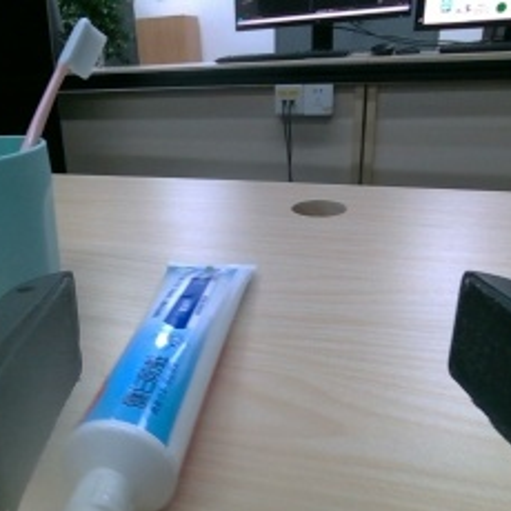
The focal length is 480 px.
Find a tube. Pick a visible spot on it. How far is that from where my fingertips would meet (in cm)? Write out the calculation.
Where the fingertips would meet: pixel (261, 294), depth ≈ 11.2 cm
Tube: pixel (127, 441), depth ≈ 14.3 cm
Ahead = object depth - fingertip depth = 14.3 - 11.2 = 3.1 cm
Right of the fingertips ≈ -3.7 cm
Down from the fingertips ≈ 4.6 cm
Distance = √(ahead² + right² + down²) = √(3.1² + (-3.7)² + 4.6²) = 6.7 cm
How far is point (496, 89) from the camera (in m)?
1.248
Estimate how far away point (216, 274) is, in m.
0.283
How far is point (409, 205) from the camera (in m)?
0.433
